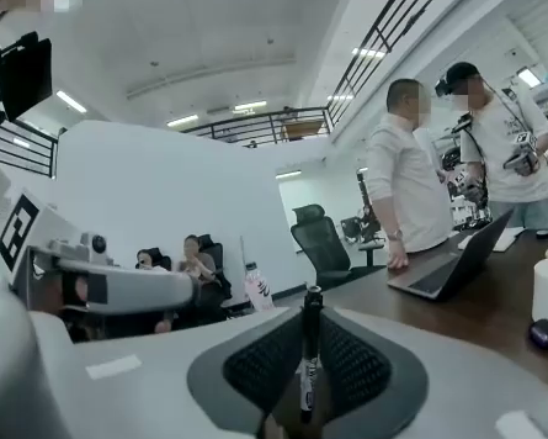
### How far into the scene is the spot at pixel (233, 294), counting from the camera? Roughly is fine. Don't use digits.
two hundred forty-six centimetres

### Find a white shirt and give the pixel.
(409, 172)

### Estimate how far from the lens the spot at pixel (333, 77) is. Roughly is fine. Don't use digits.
four hundred twenty-six centimetres

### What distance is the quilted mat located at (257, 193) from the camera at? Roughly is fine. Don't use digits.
quilted mat not found

